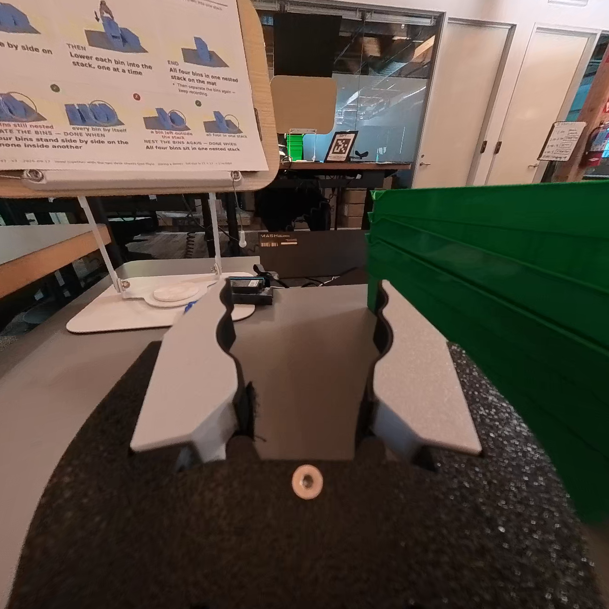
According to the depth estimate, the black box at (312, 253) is 0.52 m from the camera.
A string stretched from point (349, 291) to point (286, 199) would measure 1.39 m.
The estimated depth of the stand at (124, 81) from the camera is 0.27 m.
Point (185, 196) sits 1.48 m from the camera.
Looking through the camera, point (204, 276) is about 0.44 m away.
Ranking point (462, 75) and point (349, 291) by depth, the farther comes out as point (462, 75).
